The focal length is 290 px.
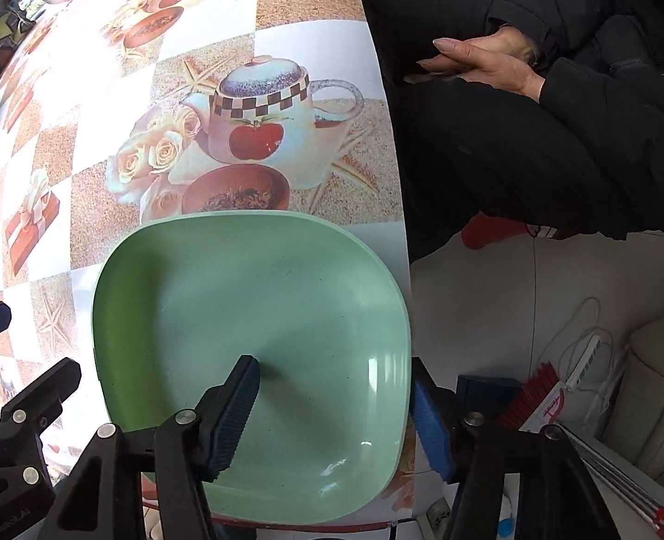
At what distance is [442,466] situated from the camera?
0.062 meters

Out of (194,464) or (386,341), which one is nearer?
(194,464)

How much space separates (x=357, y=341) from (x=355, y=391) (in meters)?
0.023

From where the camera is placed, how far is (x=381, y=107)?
0.120 meters

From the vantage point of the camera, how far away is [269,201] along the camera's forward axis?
0.398 feet

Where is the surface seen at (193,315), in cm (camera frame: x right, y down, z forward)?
(-6.4, 2.1, 12.0)

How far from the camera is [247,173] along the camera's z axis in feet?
0.395

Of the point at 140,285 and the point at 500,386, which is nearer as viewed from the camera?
the point at 140,285

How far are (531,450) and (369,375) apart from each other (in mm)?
75

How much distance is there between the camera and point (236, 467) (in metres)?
0.113

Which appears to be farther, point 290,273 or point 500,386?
point 500,386

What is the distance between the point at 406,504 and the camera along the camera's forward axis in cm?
12.0

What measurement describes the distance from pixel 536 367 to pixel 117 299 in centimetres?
99.7

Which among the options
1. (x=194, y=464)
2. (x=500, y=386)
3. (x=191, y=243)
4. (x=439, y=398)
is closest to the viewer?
(x=194, y=464)

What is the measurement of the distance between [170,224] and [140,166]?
53mm

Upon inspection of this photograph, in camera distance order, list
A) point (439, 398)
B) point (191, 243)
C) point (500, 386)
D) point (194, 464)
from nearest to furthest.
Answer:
point (194, 464) → point (439, 398) → point (191, 243) → point (500, 386)

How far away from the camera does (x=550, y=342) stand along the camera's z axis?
2.271 feet

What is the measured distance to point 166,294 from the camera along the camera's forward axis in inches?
4.66

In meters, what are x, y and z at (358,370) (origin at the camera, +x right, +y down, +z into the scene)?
(0.011, 0.043, 0.117)

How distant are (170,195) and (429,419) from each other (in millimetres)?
145

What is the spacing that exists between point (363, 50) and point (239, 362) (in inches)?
6.44

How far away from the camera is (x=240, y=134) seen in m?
0.119

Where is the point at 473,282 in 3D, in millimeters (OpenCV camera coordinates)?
(371, 29, 684)
